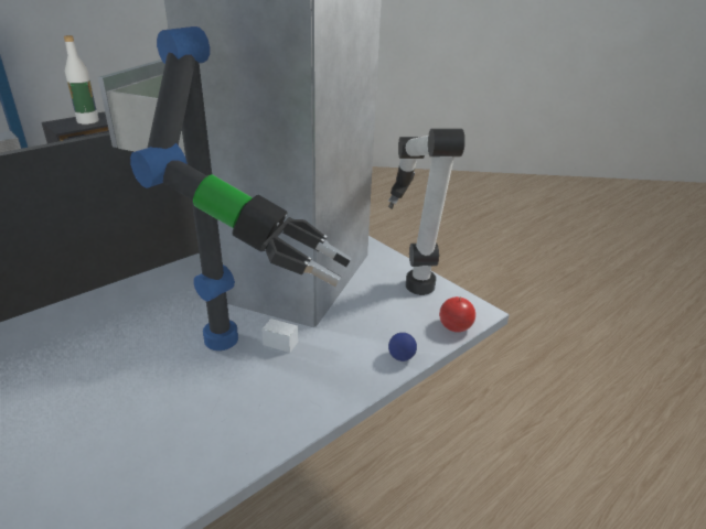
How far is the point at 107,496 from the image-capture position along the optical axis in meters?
0.80

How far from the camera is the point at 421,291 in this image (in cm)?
124.8

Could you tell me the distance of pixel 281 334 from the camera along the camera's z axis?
3.464 ft

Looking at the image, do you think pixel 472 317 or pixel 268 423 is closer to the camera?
pixel 268 423

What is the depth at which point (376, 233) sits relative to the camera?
2874 mm

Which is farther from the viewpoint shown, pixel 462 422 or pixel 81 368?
pixel 462 422

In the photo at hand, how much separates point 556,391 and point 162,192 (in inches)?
57.89

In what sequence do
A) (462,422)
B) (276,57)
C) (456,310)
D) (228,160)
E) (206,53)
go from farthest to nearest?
(462,422), (456,310), (228,160), (276,57), (206,53)

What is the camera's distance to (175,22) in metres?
0.91

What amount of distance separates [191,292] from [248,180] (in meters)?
0.36

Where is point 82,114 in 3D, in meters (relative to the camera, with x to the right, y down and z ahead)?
(-1.005, -0.559, 1.999)

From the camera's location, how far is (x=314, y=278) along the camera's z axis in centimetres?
108.2

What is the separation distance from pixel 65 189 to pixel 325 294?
0.66 meters

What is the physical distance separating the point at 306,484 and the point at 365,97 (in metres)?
1.10

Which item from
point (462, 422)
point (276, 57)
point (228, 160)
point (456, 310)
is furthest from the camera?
point (462, 422)

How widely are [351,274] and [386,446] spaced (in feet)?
2.23

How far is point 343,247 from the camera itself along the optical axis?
120.2 centimetres

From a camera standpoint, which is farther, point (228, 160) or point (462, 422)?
point (462, 422)

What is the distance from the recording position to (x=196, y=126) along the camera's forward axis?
33.27 inches

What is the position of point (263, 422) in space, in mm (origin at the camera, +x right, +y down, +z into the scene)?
(-154, 271, 922)

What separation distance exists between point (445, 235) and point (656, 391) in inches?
50.20

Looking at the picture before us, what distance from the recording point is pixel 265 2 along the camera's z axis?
838mm

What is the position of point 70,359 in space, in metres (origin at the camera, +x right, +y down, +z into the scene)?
(-0.545, 0.184, 1.038)
